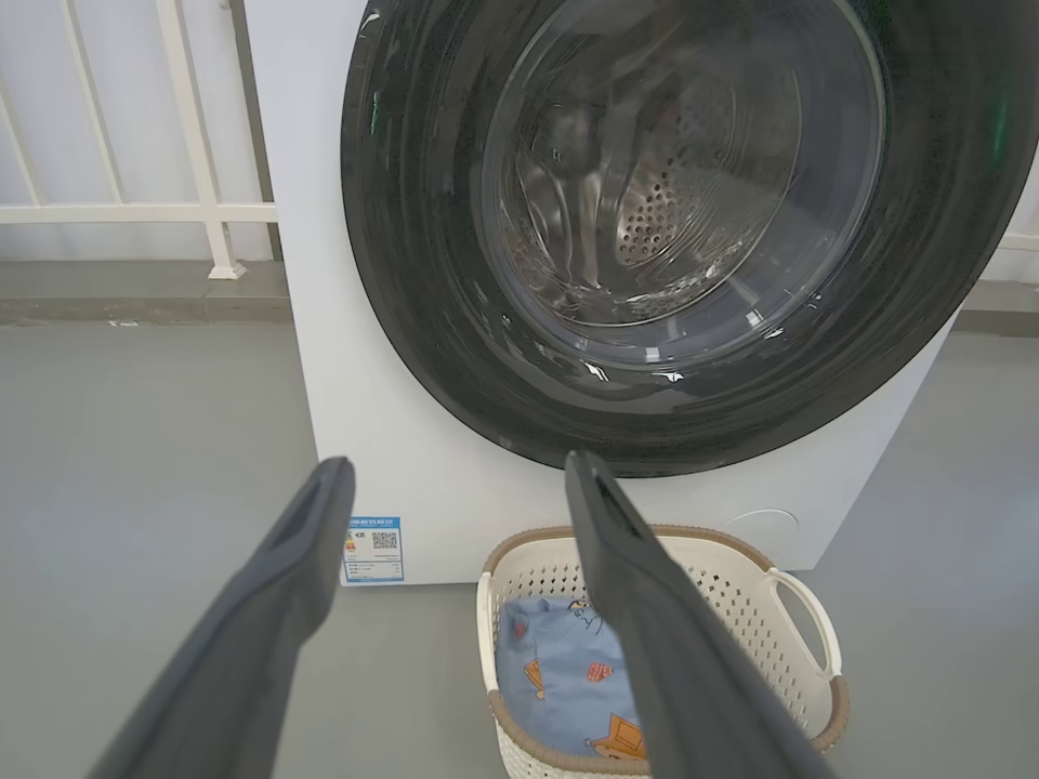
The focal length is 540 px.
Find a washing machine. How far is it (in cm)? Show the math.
Pixel: (646, 207)
Opposite edges: (290, 292), (965, 292)
Size in the image = 965 - 290 = 675 px
Real size ≈ 51.8 cm
Distance from the camera = focal length * real size / size in the image = 540 * 51.8 / 675 = 41.4 cm
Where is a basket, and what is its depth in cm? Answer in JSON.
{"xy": [531, 566], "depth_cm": 54.9}
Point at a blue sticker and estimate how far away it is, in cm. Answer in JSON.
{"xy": [372, 560], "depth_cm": 58.5}
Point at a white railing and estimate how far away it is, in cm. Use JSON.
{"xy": [209, 212], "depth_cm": 114.0}
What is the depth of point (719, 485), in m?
0.56
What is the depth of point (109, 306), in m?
1.14
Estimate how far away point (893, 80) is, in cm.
33.7
